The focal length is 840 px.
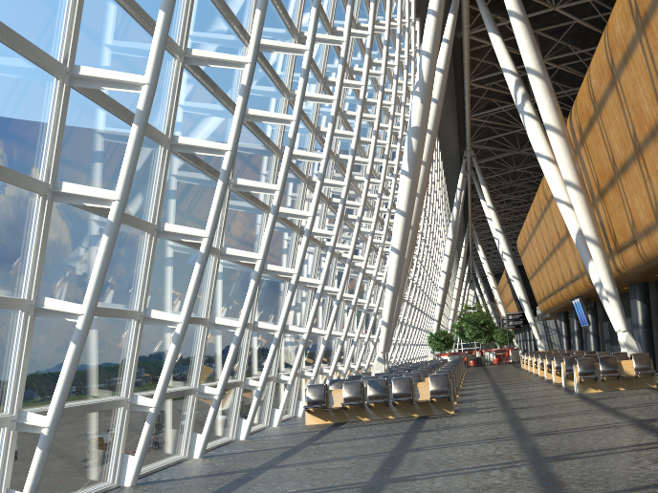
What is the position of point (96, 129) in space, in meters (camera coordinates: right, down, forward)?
(-2.45, -1.21, 9.24)

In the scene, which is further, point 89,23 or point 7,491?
point 89,23

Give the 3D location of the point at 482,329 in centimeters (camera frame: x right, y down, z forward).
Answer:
(1040, 559, 5653)

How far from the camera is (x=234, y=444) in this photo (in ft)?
49.4

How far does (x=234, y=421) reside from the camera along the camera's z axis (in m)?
16.0

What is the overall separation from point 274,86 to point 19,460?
29.8 ft

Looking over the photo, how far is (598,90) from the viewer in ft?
66.3

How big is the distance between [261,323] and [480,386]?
47.0ft

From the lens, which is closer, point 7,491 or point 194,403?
point 7,491

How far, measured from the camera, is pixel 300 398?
22.2 metres

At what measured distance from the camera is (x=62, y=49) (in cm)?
840

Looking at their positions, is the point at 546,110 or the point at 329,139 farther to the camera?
the point at 546,110

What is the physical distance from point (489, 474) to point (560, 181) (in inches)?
786

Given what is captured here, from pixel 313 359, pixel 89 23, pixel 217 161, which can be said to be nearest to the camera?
pixel 89 23

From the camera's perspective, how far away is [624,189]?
20.8 metres

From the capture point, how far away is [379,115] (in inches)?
855

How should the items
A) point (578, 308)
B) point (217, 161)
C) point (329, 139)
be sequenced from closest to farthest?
point (217, 161) < point (329, 139) < point (578, 308)

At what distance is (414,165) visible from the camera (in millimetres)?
25047

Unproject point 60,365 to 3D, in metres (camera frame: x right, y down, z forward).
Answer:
(-2.85, 1.27, 9.03)

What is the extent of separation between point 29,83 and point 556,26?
3920cm

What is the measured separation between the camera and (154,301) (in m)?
11.4

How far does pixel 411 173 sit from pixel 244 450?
13.1 meters

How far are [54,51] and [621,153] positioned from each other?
1501 centimetres
